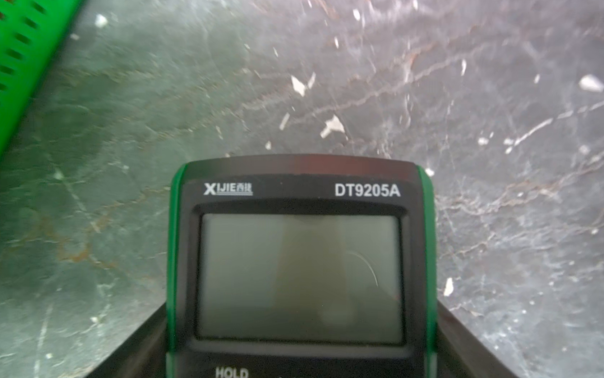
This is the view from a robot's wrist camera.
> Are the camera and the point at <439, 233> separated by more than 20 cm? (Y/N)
N
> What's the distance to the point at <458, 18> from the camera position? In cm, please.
10.3 cm
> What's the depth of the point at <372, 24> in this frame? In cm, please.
10.6 cm
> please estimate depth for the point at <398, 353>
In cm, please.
6.5 cm
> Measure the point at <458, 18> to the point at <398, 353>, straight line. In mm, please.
125 mm
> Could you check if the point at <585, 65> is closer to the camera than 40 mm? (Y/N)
N
